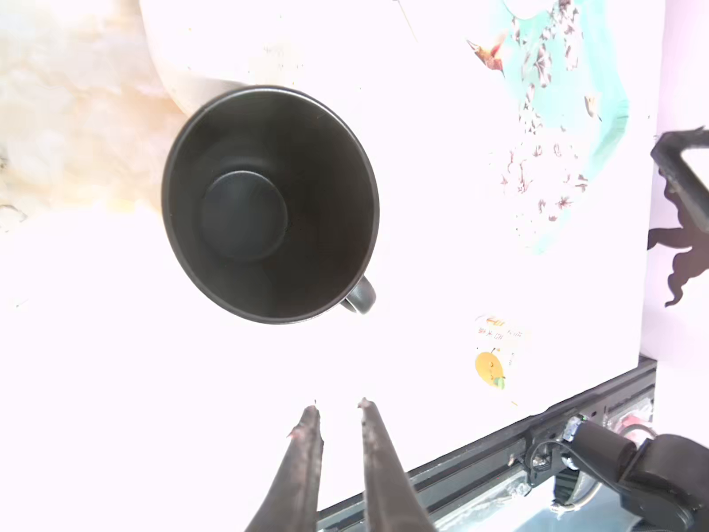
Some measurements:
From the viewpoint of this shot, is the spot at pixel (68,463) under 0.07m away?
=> No.
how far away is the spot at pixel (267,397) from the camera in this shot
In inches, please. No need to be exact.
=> The spot at pixel (267,397) sits about 9in away.
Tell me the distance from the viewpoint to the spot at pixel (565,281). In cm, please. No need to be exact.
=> 43cm from the camera.
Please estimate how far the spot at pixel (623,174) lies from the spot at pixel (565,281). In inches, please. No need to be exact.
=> Approximately 8in.
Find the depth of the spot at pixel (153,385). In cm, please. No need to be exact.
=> 19cm from the camera.
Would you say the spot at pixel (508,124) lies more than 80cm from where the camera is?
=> No.
